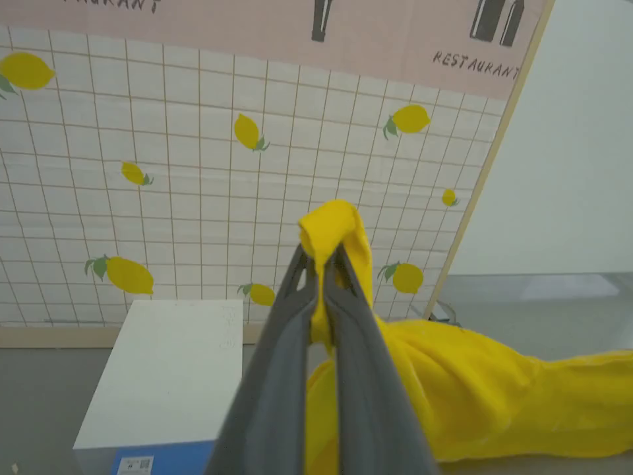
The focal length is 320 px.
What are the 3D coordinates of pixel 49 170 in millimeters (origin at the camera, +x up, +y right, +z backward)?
(106, -424, -487)

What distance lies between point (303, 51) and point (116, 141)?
1.055ft

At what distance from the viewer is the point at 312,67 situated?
493mm

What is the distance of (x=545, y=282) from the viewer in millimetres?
1249

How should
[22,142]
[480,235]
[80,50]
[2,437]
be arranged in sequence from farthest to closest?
[480,235], [2,437], [22,142], [80,50]

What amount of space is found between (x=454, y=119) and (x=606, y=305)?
109.8 centimetres

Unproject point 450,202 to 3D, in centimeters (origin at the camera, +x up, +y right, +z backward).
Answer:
(7.4, 27.7, -68.0)

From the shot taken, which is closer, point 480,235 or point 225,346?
point 225,346

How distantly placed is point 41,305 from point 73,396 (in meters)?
0.188

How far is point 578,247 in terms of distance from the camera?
1.106 m

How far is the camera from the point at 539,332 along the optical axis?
3.253 ft

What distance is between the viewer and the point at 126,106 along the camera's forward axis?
46.5cm

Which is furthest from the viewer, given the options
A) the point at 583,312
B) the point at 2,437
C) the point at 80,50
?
the point at 583,312

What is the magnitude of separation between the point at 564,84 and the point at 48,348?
1.337 meters

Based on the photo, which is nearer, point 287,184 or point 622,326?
point 287,184

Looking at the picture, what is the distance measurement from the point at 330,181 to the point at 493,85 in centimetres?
33.5

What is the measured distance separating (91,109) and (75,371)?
52.2cm

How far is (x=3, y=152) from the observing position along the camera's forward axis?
46.0cm

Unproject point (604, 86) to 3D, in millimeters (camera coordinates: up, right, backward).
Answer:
(387, 741, -808)

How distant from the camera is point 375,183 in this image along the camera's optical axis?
2.039 feet

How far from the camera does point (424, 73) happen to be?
0.535 meters

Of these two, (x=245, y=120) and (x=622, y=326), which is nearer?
(x=245, y=120)

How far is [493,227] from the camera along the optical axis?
97.4 centimetres
